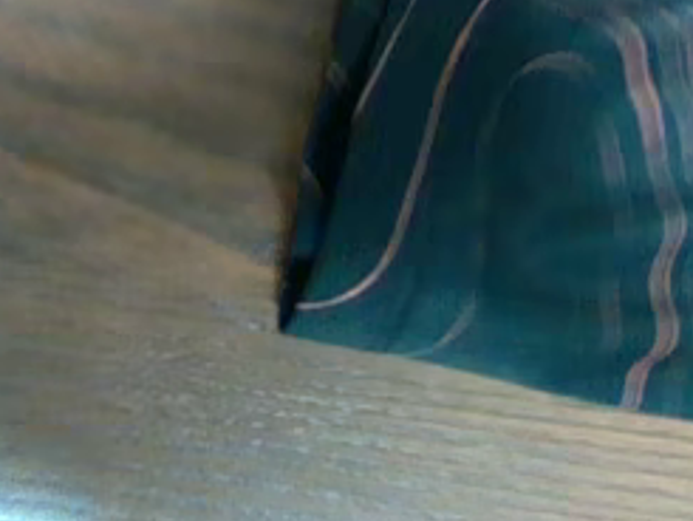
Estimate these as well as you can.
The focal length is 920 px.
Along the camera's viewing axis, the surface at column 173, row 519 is 18 cm out.
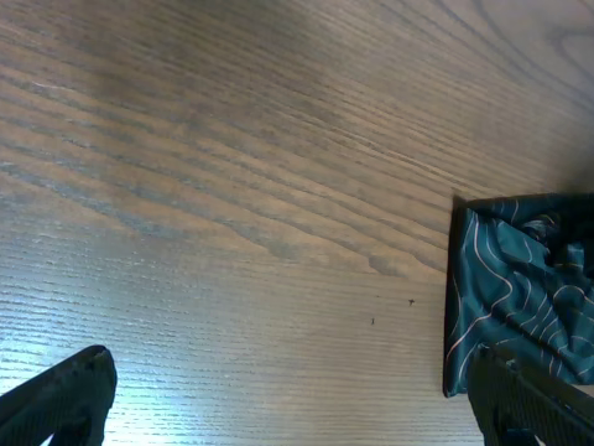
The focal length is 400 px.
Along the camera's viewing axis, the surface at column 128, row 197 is 23 cm out.
